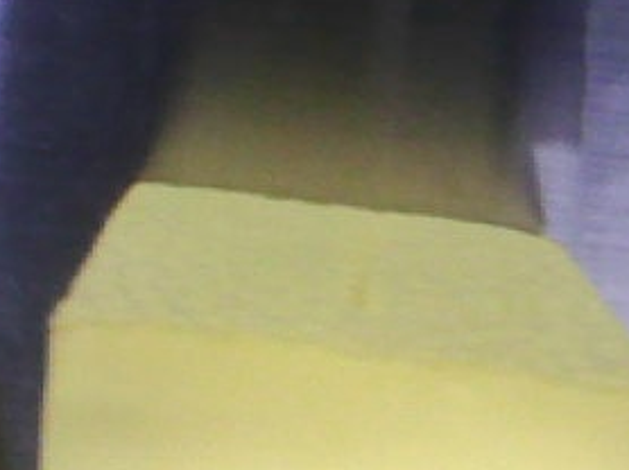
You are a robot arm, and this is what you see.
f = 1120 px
What's the front-to-back distance from the point at (596, 321) to the point at (417, 120), relative to the camera?
(A) 0.064 m
(B) 0.033 m
Answer: B
How far does the point at (462, 152) lie from the point of view of this shot?
(A) 0.083 m
(B) 0.155 m
Answer: B
quick q: the point at (317, 138) under 0.2 m from the cam?
(A) Yes
(B) No
Answer: A
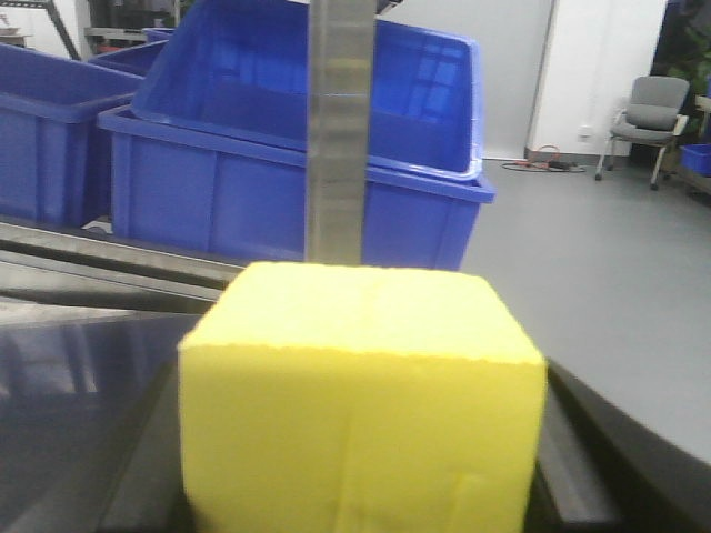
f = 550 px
What's the front-to-back distance from the point at (476, 479) to the point at (544, 268), relative to the camera?
(A) 0.245 m
(B) 2.529 m
(C) 0.534 m
(D) 1.162 m
Answer: B
How far does the point at (370, 452) lie from the point of view of this shot?
(A) 0.077 m
(B) 0.354 m
(C) 0.165 m
(D) 0.036 m
Answer: A
quick q: the point at (368, 188) under 0.3 m from the cam?
(A) Yes
(B) No
Answer: B
